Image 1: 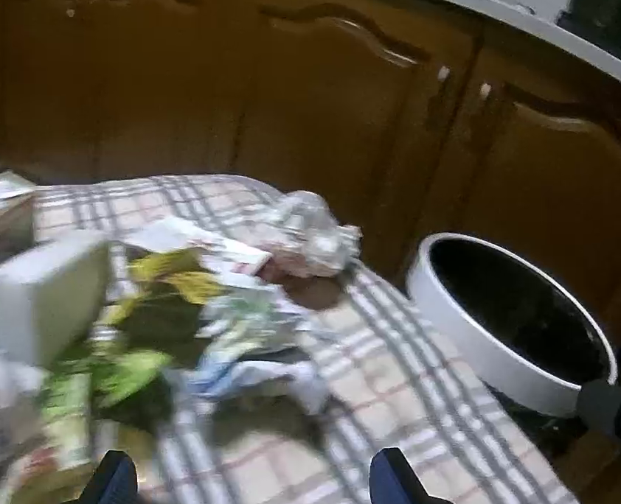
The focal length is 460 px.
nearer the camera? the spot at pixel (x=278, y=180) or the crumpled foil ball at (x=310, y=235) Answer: The crumpled foil ball at (x=310, y=235)
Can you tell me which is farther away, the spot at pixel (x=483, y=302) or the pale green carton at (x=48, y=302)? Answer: The spot at pixel (x=483, y=302)
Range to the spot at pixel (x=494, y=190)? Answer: About 0.718 m
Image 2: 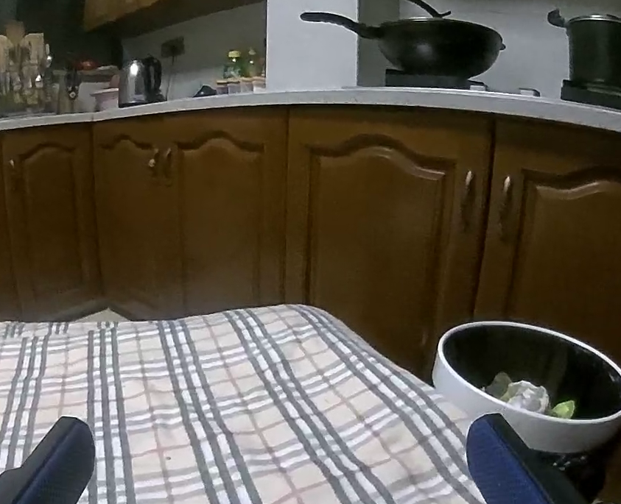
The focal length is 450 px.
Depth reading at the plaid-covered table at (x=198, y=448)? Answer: About 0.302 m
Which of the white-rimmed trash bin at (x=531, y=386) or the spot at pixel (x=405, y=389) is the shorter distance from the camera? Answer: The spot at pixel (x=405, y=389)
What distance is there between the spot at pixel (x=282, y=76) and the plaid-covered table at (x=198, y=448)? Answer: About 1.236 m
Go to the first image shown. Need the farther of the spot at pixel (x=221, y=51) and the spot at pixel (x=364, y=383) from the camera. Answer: The spot at pixel (x=221, y=51)
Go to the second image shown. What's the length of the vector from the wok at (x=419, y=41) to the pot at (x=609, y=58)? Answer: About 0.443 m
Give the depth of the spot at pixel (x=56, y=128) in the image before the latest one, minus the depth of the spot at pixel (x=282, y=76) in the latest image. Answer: -0.195 m
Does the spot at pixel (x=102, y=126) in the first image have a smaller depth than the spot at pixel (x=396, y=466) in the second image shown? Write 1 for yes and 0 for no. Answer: 0
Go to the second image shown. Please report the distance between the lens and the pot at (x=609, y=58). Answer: About 0.801 m
